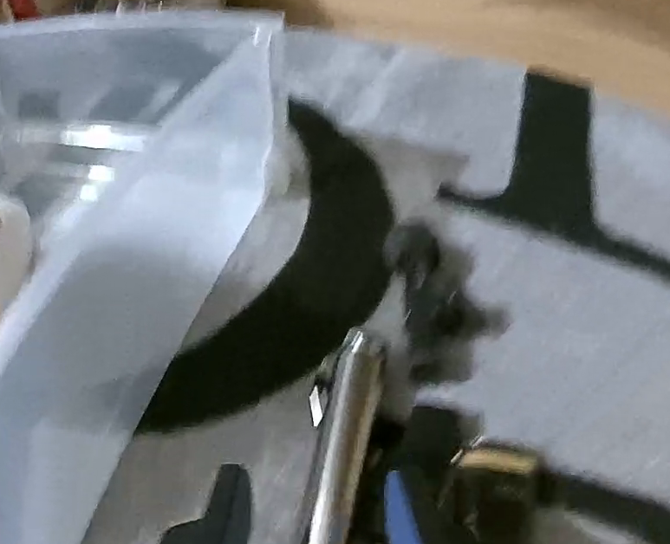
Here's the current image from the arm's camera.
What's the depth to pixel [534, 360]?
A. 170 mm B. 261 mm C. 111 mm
A
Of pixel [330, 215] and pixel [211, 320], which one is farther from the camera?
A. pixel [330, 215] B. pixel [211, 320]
A
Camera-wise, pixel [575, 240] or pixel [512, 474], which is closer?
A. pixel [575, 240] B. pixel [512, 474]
B
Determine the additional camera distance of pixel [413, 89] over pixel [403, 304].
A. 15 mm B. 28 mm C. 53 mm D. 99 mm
D
